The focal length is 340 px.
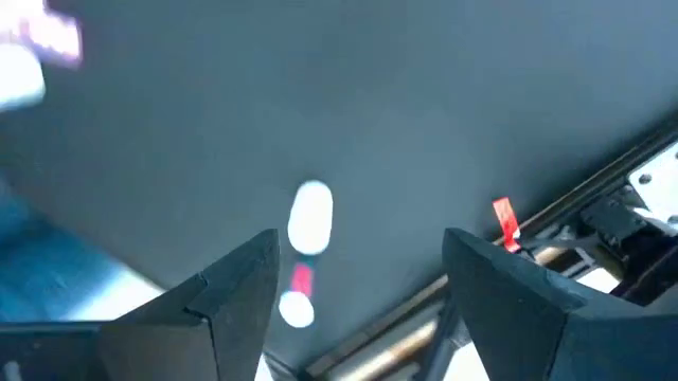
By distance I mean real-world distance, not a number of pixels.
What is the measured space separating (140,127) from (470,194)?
300 mm

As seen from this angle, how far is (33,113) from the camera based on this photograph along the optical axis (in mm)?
299

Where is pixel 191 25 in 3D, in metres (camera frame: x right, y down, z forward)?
(-0.111, -0.127, 0.263)

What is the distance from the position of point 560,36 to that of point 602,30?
0.029 m

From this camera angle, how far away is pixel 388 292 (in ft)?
1.201

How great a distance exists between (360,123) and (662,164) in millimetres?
244

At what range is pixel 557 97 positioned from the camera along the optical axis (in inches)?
10.78

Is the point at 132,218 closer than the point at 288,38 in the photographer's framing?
No

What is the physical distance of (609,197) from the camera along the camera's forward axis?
288 millimetres

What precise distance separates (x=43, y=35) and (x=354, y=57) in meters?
0.236

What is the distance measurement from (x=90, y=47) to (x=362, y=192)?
253 millimetres

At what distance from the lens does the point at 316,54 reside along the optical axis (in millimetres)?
268

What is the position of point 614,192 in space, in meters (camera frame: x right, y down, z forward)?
(0.235, 0.001, 0.287)

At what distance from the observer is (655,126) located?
280 millimetres

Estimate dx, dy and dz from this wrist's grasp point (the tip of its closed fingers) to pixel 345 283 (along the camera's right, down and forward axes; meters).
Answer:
(0.000, 0.078, 0.254)

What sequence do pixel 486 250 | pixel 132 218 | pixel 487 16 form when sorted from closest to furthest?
pixel 486 250
pixel 487 16
pixel 132 218

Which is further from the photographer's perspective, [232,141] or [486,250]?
[232,141]

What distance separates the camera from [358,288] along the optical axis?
0.366 metres

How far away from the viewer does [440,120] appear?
0.936 feet

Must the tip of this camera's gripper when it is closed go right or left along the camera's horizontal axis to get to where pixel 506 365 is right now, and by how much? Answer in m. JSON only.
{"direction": "right", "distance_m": 0.027}

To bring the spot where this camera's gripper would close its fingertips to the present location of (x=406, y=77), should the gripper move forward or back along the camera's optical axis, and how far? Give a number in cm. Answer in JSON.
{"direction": "forward", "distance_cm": 16.4}

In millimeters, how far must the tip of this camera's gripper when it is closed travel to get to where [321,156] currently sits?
202

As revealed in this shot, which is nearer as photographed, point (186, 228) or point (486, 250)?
point (486, 250)

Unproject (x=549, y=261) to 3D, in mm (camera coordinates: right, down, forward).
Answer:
(199, 66, 319)

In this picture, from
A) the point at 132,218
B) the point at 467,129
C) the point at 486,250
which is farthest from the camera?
the point at 132,218

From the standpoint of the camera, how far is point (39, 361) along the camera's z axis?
1.40 inches

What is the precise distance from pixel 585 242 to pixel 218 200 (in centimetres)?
33.0
